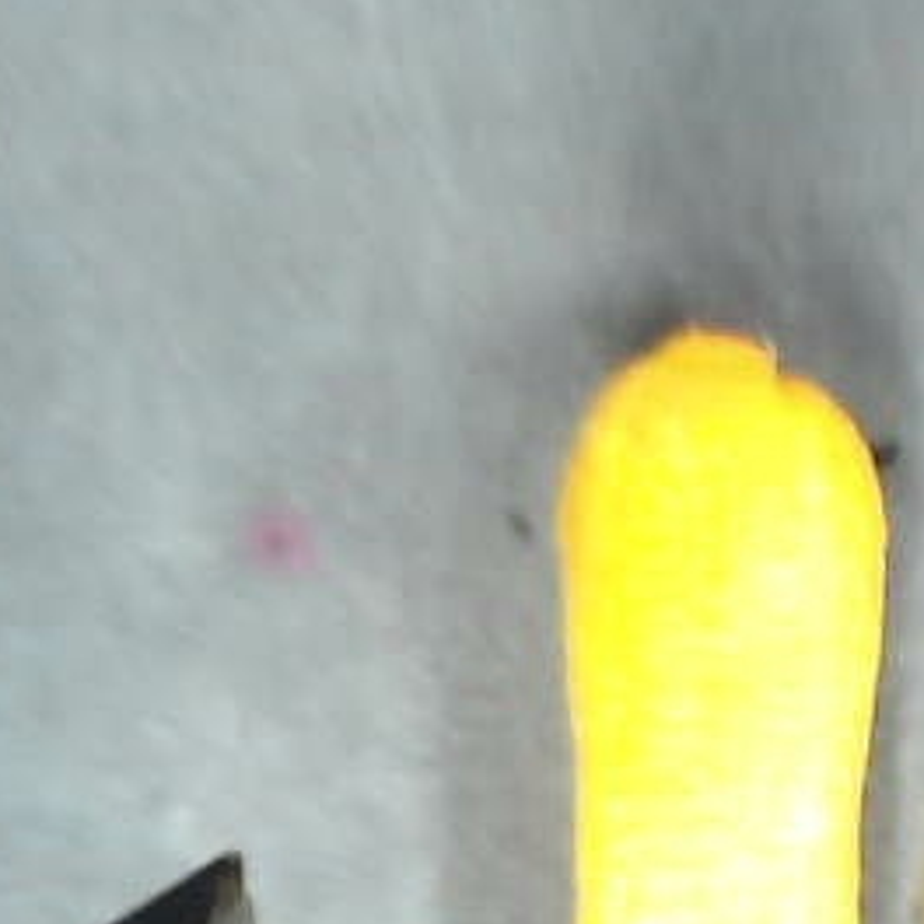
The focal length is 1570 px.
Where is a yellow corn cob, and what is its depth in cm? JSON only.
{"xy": [722, 495], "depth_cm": 19.0}
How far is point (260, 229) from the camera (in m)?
0.235
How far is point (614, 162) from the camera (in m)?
0.229
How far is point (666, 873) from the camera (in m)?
0.192
